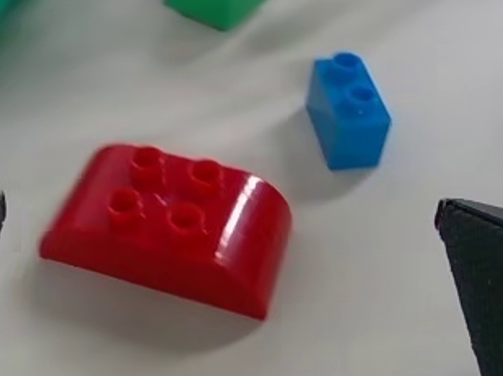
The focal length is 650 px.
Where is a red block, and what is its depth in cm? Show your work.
Position in the image: (170, 227)
Opposite edges: (71, 193), (282, 253)
Size in pixels = √((282 − 71)² + (253 − 193)²) = 219 px
Actual size ≈ 5.6 cm
Depth = focal length × actual size ÷ size in pixels = 650 × 5.6 ÷ 219 = 16.6 cm
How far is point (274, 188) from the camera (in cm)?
16.5
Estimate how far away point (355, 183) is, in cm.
17.7
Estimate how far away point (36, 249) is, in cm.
16.3
